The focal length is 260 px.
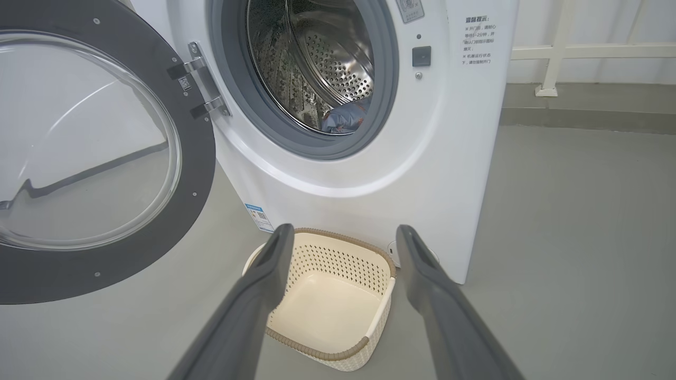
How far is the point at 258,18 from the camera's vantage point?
0.529 m

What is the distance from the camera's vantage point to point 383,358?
50.4 cm

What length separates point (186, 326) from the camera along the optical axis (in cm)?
64.5

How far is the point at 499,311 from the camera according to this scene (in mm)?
518

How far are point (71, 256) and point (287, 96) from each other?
0.568 m

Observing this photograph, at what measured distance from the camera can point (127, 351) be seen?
0.622 m

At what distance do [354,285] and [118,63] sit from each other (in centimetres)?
61.2

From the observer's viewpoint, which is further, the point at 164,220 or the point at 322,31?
the point at 322,31

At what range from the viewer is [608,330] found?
0.448 meters

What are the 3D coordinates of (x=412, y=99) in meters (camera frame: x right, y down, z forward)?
(0.106, -0.156, 0.362)

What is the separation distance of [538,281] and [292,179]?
57.9 centimetres

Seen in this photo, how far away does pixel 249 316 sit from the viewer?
70 millimetres

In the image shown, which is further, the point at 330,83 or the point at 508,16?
the point at 330,83

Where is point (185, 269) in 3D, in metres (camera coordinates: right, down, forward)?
(-0.465, 0.182, 0.800)

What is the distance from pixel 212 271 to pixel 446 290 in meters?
0.818

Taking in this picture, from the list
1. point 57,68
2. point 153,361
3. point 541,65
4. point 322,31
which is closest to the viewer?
point 57,68

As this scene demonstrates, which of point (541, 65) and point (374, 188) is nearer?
point (374, 188)

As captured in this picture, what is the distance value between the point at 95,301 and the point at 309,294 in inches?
26.76

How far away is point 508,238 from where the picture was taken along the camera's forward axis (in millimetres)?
638

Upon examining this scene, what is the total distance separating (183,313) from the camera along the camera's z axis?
677 millimetres

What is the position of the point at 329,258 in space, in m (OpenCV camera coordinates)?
(-0.018, 0.118, 0.644)

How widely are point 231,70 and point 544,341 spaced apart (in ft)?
2.499

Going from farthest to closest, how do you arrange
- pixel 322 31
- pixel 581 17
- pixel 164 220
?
pixel 581 17
pixel 322 31
pixel 164 220
